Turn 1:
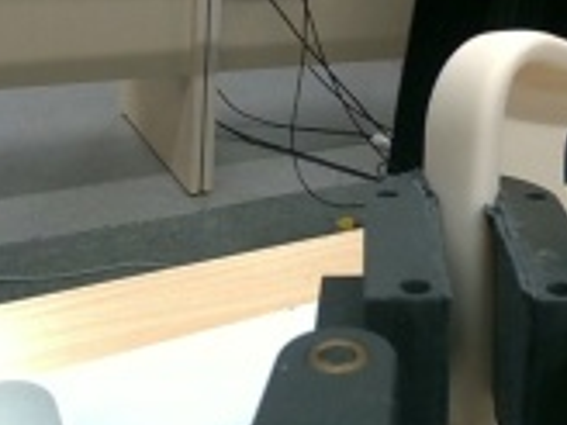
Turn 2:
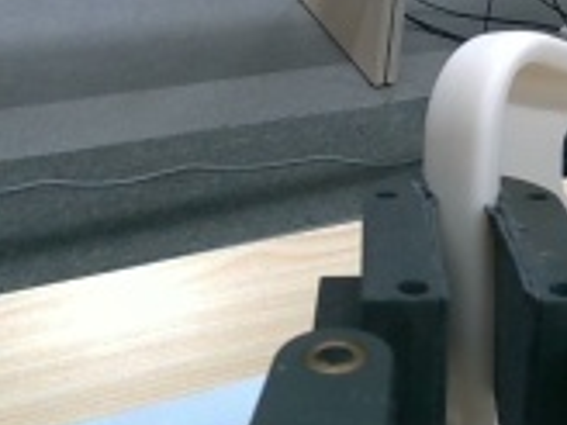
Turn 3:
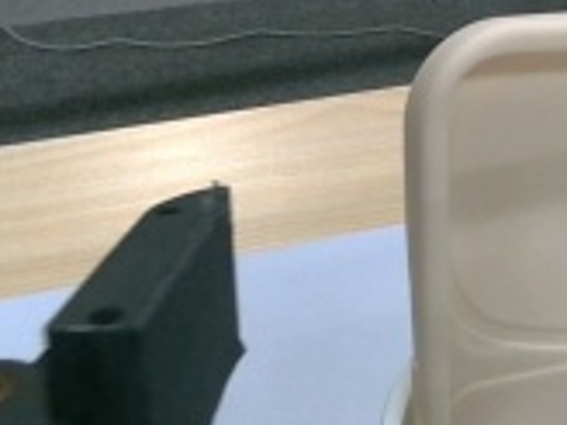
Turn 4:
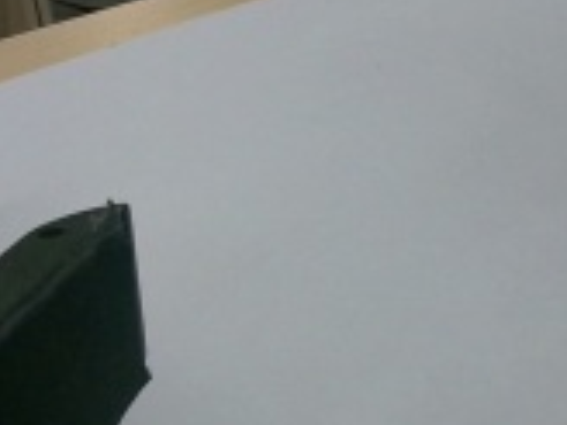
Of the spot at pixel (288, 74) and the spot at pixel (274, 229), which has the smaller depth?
the spot at pixel (274, 229)
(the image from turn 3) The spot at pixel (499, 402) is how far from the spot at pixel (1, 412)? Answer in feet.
around 0.3 ft
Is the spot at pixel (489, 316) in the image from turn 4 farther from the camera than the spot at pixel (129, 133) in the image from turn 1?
no
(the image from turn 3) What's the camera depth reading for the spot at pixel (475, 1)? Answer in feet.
around 4.9 ft
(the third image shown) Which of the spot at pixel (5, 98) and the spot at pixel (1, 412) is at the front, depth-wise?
the spot at pixel (1, 412)
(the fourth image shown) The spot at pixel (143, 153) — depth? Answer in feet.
around 1.2 ft
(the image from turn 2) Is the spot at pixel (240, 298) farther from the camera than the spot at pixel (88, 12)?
no
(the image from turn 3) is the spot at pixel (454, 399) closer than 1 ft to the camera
yes
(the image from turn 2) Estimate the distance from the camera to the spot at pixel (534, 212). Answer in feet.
around 0.3 ft
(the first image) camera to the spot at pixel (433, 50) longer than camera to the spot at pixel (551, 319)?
yes
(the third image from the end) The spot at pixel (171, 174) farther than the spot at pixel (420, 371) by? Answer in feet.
around 4.6 ft
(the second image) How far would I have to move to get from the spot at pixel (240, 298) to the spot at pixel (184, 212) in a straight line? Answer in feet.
around 3.5 ft
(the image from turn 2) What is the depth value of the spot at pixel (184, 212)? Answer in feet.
around 4.6 ft
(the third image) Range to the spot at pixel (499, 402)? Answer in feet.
around 0.4 ft
